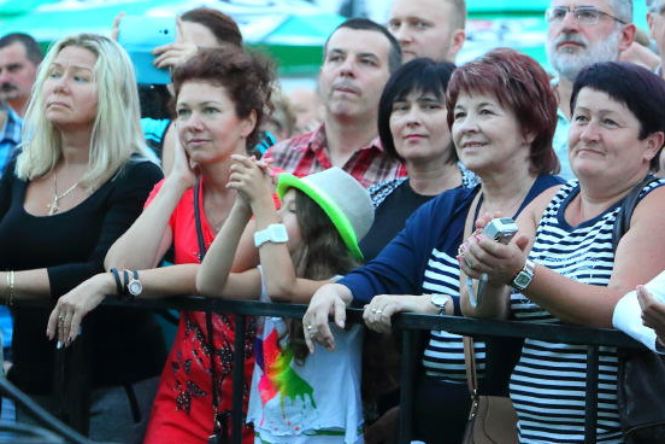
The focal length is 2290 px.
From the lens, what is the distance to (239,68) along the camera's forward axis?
8.87m

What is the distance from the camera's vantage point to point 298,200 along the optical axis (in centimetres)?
804

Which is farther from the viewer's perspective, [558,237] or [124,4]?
[124,4]

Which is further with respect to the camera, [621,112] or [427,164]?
[427,164]

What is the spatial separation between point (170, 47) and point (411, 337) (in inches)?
151

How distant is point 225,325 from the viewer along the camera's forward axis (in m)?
8.28

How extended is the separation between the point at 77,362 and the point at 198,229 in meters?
0.73

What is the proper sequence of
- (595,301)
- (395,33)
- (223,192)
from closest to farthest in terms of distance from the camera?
(595,301) → (223,192) → (395,33)

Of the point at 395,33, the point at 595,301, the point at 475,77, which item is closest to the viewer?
the point at 595,301

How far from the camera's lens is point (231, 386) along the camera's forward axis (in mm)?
8167

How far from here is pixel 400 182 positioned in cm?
880

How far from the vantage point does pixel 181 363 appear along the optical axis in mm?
8302

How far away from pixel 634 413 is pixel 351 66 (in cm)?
415

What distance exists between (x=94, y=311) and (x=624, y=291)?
9.42 ft

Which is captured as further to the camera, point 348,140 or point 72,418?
point 348,140

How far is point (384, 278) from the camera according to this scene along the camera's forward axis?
24.6ft

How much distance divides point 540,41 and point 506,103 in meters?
14.3

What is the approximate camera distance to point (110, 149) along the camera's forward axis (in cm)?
902

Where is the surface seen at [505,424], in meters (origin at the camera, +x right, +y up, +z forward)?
(0.51, -0.59, 6.68)

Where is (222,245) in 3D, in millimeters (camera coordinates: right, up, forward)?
(-374, -80, 7757)

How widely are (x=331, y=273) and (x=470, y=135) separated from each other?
931 millimetres

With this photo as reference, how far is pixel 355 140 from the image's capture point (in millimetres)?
9833

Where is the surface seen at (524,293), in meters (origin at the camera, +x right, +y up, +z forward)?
(0.52, -0.19, 6.21)
